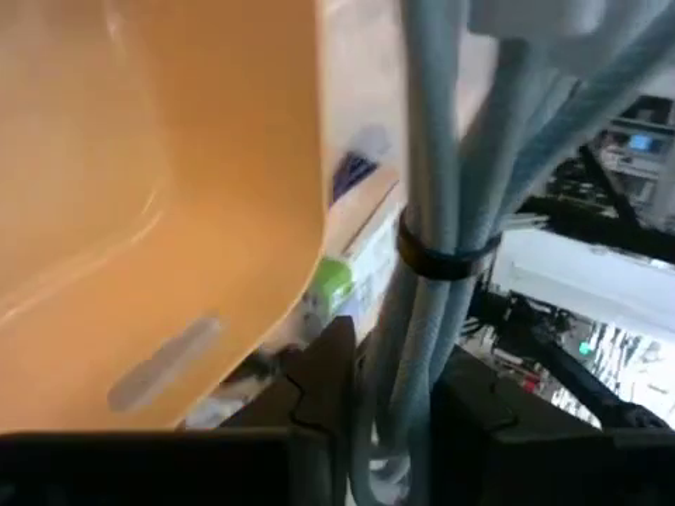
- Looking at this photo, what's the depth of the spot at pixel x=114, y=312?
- 173 millimetres or so.
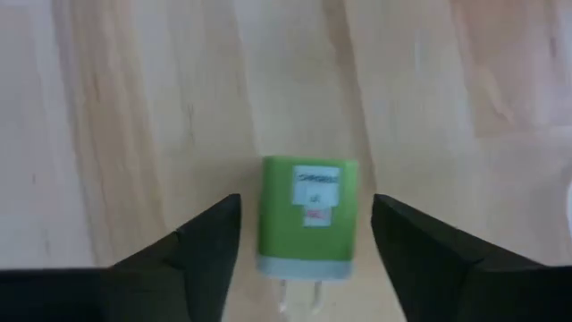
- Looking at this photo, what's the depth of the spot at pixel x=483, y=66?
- 114 millimetres or so.
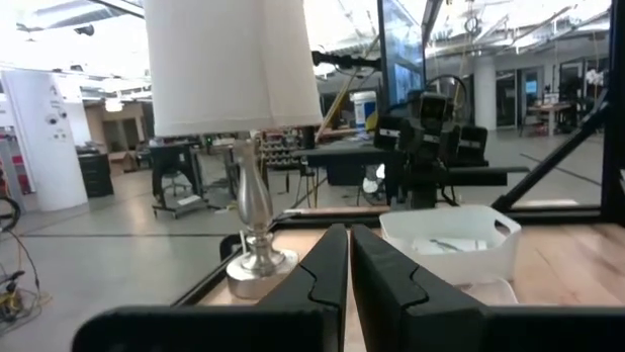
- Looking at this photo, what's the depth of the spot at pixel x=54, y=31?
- 4882 millimetres or so.
